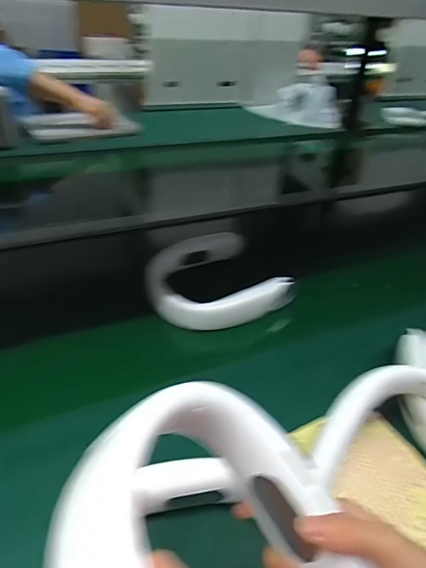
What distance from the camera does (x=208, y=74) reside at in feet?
5.435

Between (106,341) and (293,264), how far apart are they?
1.394m

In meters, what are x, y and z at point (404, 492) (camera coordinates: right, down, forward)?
(0.197, 0.215, 0.425)

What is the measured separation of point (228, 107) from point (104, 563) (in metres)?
1.756

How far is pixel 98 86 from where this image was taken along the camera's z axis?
2.034 m

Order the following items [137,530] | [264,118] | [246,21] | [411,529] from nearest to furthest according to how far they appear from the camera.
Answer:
[137,530] < [411,529] < [246,21] < [264,118]

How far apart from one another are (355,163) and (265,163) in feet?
1.382

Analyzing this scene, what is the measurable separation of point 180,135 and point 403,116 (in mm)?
922

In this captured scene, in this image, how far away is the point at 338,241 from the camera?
1.683 metres

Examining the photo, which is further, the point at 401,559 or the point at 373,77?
the point at 373,77

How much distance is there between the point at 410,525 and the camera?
1.312ft

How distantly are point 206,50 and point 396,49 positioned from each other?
100.0 centimetres

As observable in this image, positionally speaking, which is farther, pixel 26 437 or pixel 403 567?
pixel 26 437

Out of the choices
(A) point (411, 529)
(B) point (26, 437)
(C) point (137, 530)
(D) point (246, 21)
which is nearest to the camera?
(C) point (137, 530)

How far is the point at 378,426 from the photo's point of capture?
477mm

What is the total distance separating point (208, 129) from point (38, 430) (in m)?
1.499

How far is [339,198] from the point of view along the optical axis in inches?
66.62

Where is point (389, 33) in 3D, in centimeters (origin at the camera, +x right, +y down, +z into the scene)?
(86.8, -123.3, 202.7)

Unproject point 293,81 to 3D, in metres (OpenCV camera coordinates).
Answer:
(0.313, -0.785, 1.599)

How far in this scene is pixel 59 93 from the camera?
1.196m

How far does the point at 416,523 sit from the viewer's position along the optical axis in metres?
0.401

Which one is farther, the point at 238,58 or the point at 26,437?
the point at 238,58

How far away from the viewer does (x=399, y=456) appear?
17.82 inches
